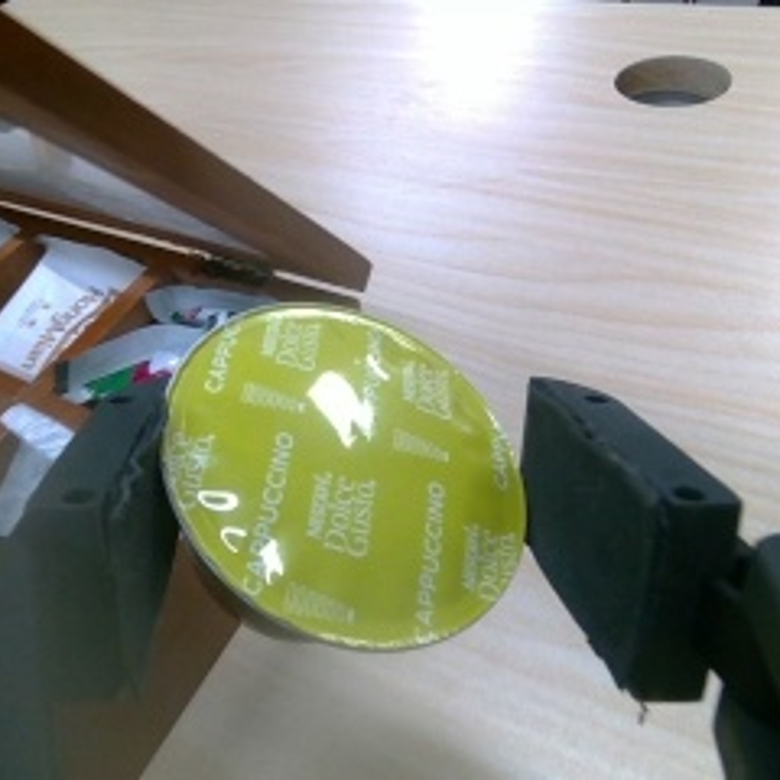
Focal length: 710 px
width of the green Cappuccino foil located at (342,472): 4.5 centimeters
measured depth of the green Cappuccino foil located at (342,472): 8.4 centimeters
